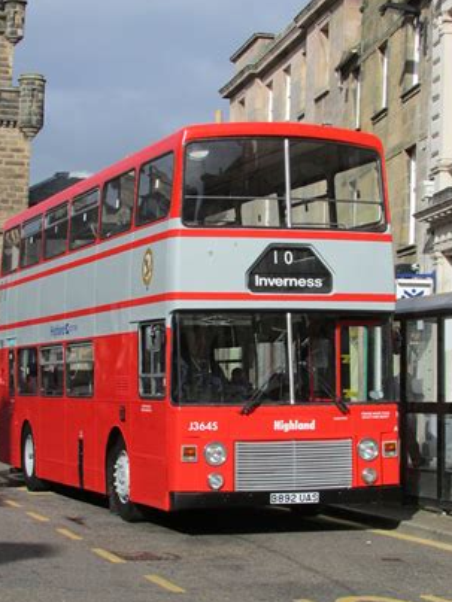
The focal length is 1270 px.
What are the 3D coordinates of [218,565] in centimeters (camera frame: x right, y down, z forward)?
(-7, 248, 1182)

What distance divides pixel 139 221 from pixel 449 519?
5.20 metres

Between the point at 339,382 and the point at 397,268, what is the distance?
14238 mm

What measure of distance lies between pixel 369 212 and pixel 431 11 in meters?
13.5

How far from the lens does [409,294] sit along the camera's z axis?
18.9 metres

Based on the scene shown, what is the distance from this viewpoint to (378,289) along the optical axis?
14378 mm

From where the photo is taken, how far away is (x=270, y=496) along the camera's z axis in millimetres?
13644

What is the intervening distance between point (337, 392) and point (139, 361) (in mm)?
2324

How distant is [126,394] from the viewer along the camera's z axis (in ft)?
49.5

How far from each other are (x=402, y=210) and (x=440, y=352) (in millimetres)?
13216

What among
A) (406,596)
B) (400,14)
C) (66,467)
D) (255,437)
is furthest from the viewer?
(400,14)

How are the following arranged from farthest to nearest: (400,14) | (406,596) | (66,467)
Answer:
1. (400,14)
2. (66,467)
3. (406,596)

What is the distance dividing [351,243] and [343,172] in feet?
3.27

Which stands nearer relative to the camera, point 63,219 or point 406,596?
point 406,596

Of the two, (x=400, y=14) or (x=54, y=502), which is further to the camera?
(x=400, y=14)

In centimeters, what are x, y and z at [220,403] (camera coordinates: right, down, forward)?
(-6, 109, 1358)

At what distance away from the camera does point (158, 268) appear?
551 inches

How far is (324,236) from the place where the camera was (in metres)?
14.2

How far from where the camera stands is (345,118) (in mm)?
33194

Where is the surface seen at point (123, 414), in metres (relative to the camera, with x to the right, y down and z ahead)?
(-1.23, 1.36, 15.17)

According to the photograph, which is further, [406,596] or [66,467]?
[66,467]

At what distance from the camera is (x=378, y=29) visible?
3072 cm

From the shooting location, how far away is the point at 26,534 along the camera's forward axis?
1392 cm
